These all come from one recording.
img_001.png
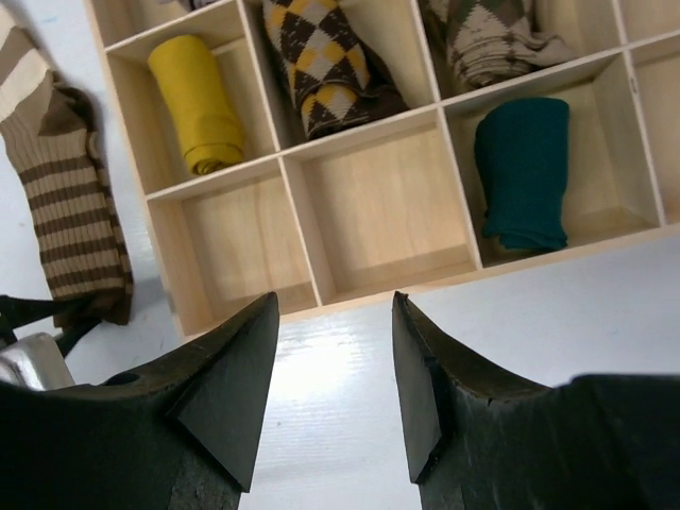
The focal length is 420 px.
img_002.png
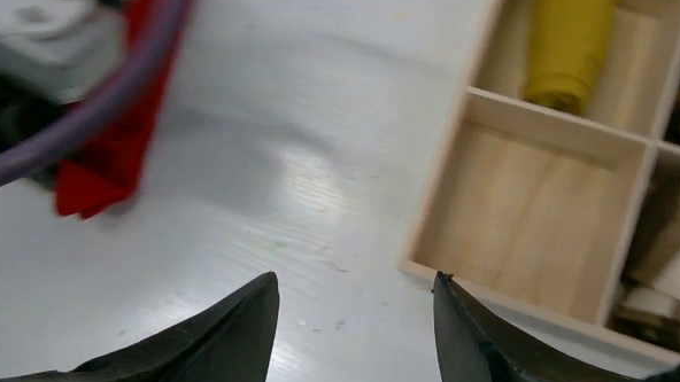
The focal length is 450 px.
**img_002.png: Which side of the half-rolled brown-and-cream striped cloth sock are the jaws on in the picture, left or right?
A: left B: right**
A

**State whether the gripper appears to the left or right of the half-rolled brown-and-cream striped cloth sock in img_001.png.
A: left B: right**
B

